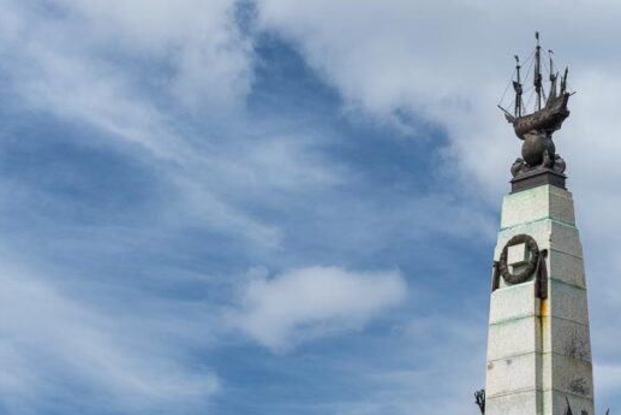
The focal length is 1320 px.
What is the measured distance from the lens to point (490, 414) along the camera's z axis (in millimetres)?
29396

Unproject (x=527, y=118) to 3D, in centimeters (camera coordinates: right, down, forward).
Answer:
(532, -218, 3221)

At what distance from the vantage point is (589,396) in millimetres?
29300

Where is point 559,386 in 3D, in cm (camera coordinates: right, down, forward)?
(547, 394, 2865)

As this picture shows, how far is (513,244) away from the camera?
3060cm

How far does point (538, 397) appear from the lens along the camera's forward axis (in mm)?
28500

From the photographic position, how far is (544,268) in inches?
1171

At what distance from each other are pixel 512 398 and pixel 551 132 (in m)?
6.99

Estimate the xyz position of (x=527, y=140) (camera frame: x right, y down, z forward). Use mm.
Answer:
(5284, -1639, 31964)

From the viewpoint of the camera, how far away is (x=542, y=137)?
104 feet

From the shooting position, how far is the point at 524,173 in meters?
31.6

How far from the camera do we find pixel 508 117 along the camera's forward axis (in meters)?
32.9

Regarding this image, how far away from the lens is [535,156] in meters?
31.6
